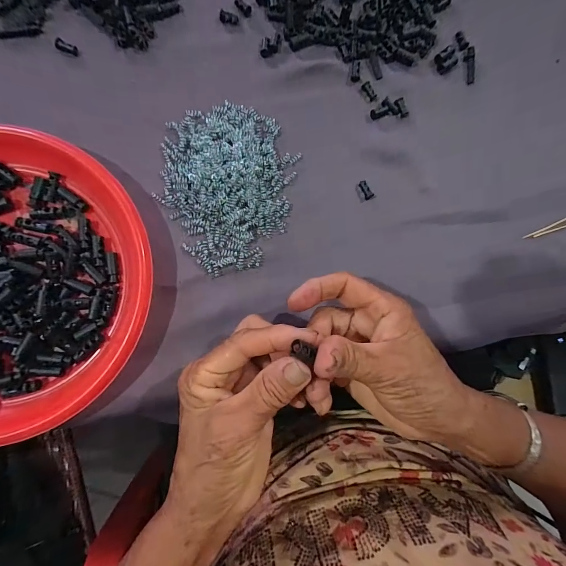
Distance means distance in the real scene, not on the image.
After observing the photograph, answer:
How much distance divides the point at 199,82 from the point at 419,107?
206mm

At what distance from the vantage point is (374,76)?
11.51 inches

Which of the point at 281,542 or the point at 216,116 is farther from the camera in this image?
the point at 216,116

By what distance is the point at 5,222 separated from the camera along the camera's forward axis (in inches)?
9.80

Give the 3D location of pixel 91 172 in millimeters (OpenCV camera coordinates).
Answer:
(-149, -86, 244)

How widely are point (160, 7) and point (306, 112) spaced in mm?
157

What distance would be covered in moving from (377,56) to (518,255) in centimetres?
23.0

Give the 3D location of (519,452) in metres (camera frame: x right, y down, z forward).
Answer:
(0.159, 0.115, 0.213)

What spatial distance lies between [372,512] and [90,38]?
43.9 centimetres

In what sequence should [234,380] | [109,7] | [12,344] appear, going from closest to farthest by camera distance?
1. [234,380]
2. [12,344]
3. [109,7]

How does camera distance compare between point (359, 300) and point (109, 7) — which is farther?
point (109, 7)

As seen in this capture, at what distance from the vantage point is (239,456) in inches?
6.65

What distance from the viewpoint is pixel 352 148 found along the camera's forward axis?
287mm

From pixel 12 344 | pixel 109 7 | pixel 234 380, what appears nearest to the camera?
pixel 234 380

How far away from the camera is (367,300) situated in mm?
212

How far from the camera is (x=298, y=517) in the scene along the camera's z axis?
229 mm

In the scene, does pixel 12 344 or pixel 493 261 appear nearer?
pixel 12 344

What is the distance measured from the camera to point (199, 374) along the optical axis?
0.19 metres

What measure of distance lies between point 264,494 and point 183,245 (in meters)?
0.23

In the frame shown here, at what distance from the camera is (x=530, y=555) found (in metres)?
0.18

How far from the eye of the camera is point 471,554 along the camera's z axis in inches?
7.10

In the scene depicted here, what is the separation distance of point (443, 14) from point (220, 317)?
356mm

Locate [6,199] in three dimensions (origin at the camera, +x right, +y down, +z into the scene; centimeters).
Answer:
(-22.0, -6.7, 25.2)
